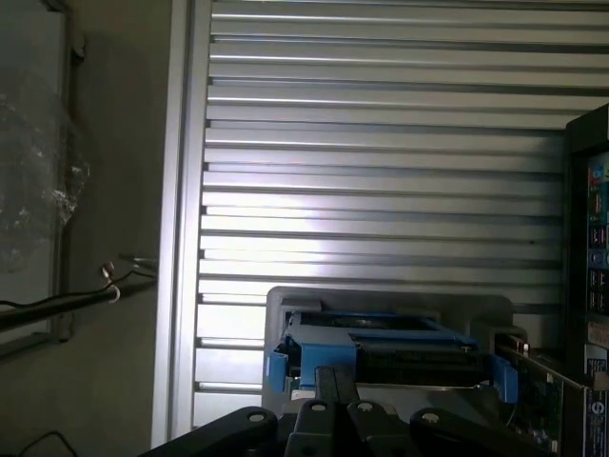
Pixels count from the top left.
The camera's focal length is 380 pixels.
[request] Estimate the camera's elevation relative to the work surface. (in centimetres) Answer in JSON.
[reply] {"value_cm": 33.7}
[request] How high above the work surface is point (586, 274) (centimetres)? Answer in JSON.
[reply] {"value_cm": 1.5}
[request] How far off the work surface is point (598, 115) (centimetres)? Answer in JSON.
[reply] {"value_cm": 4.4}
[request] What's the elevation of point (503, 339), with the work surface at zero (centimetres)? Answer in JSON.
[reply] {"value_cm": 4.2}
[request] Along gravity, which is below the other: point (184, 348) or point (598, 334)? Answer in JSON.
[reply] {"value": "point (184, 348)"}
